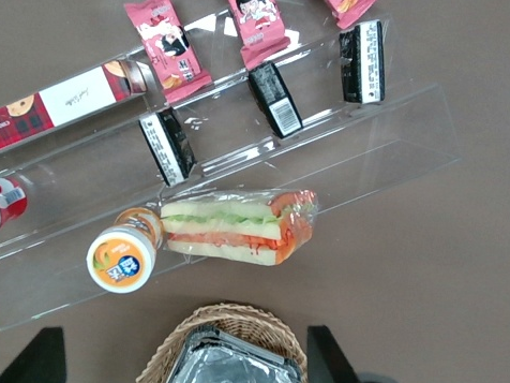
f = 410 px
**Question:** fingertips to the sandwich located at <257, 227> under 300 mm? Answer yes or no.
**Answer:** yes

